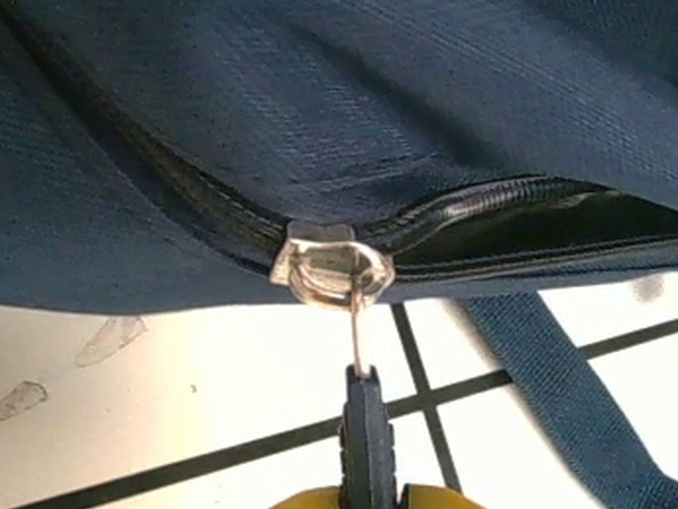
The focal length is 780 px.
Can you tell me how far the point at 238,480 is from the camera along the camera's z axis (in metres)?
0.16

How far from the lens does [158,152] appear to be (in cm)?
8.3

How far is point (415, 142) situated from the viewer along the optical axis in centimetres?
8.5

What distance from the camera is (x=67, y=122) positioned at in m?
0.08

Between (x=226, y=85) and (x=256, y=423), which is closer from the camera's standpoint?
(x=226, y=85)

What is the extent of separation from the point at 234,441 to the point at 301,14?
4.25 inches

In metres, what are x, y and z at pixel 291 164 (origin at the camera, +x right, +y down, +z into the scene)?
(-0.005, -0.009, 0.081)

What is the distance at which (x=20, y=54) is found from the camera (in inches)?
2.99

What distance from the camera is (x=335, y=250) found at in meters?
0.09

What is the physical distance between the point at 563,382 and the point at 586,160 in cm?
11.6

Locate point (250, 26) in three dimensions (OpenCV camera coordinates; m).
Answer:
(-0.008, -0.021, 0.072)

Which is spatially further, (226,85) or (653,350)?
(653,350)

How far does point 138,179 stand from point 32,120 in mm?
12

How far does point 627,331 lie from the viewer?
0.679 feet

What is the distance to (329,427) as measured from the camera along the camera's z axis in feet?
0.55

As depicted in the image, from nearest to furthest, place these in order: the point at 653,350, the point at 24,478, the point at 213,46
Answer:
the point at 213,46 → the point at 24,478 → the point at 653,350

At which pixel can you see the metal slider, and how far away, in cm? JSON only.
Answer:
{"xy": [323, 264], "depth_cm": 8.8}

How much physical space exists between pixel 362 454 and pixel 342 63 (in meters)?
0.04
